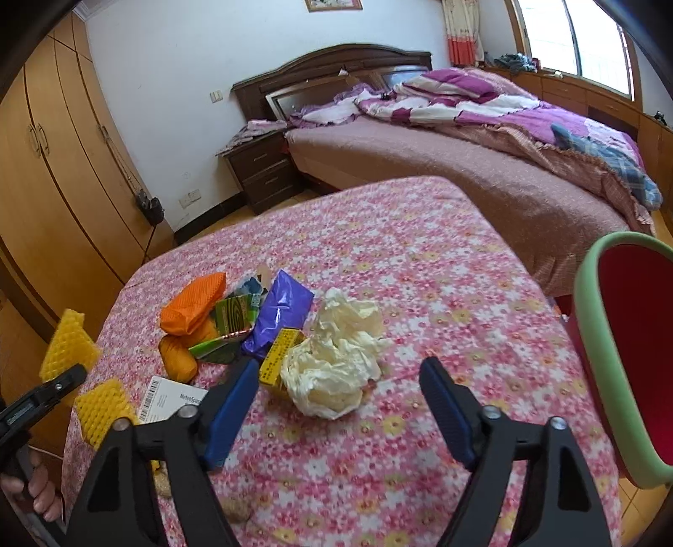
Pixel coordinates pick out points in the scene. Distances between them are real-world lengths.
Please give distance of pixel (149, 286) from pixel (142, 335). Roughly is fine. 5 inches
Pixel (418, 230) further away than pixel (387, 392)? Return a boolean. True
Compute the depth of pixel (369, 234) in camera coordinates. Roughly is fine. 10 inches
